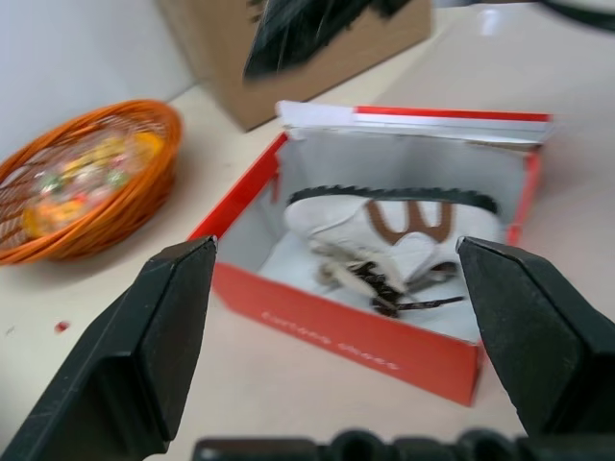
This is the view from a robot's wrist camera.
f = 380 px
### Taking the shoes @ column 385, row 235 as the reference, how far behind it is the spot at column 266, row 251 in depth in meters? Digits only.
0.069

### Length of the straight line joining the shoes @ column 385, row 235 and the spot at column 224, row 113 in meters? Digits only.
0.397

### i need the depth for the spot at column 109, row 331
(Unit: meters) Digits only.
0.062

